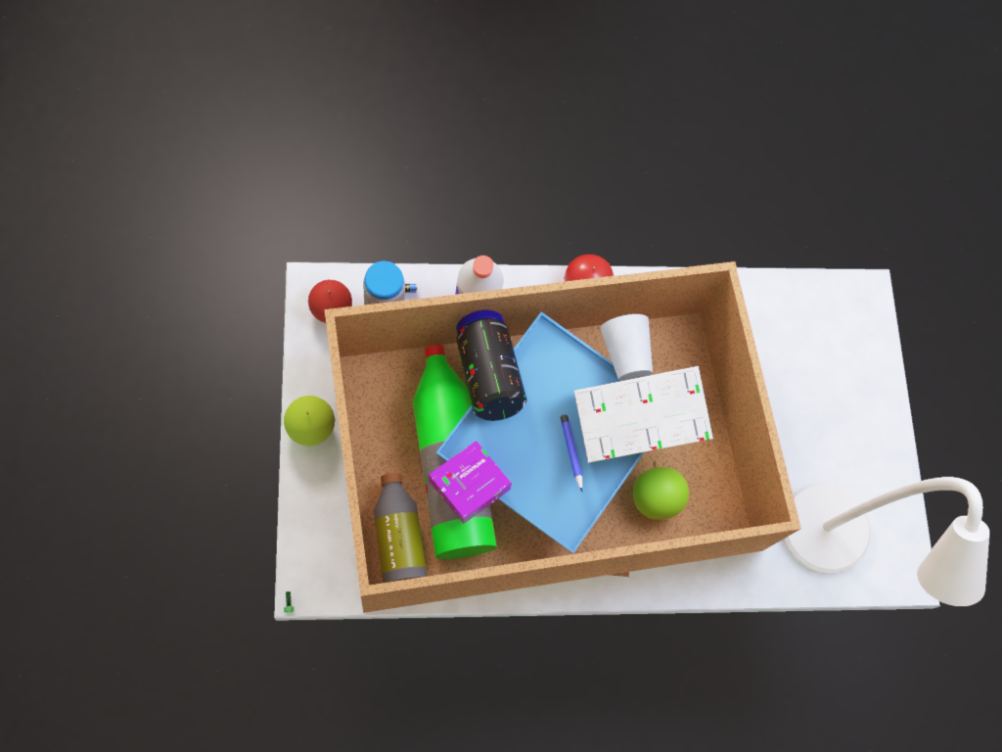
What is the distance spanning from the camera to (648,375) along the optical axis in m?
1.629

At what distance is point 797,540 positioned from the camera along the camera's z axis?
1705 mm

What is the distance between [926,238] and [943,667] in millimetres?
980

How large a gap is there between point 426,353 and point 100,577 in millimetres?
969

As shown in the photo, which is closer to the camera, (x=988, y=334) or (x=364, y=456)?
(x=364, y=456)

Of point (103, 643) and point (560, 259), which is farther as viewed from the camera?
point (560, 259)

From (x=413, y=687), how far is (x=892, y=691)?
97.3cm

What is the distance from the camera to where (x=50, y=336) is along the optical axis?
2400 mm

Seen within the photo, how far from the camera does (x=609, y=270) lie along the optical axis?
1768 millimetres

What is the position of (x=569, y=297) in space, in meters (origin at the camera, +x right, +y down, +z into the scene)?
(0.101, -0.115, 1.667)

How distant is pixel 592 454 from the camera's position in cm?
157.2

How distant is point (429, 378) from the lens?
1.674 meters

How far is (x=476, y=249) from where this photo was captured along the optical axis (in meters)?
2.556

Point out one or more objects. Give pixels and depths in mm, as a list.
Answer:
- cup (629, 346): 1605 mm
- box (470, 482): 1574 mm

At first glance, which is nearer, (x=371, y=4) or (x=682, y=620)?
(x=682, y=620)

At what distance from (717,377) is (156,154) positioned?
4.742ft

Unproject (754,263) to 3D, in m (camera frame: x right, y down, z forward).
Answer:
(0.580, -0.256, 2.610)

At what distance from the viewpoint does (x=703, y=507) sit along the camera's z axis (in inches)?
67.83
